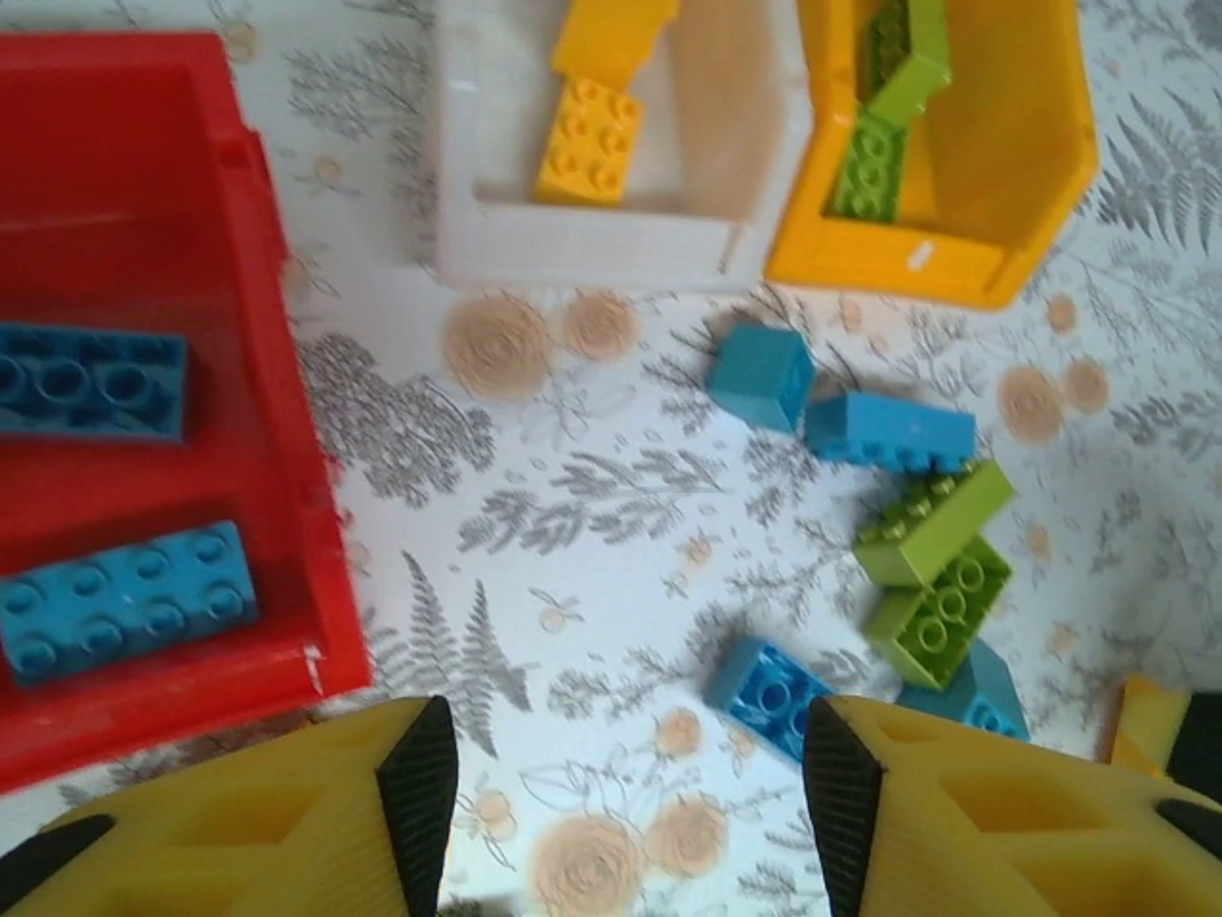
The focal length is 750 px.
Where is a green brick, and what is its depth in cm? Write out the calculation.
Location: (944, 511)
Endpoints: (871, 578), (995, 464)
Size in pixels = √((995 − 871)² + (578 − 464)²) = 168 px
Actual size ≈ 7.0 cm
Depth = focal length × actual size ÷ size in pixels = 750 × 7.0 ÷ 168 = 31.2 cm
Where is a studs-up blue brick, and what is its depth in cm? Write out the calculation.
Location: (111, 606)
Endpoints: (109, 550), (138, 655)
Size in pixels = √((138 − 109)² + (655 − 550)²) = 109 px
Actual size ≈ 3.1 cm
Depth = focal length × actual size ÷ size in pixels = 750 × 3.1 ÷ 109 = 21.3 cm
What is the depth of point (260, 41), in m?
0.270
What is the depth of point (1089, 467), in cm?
36.9
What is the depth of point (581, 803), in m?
0.268
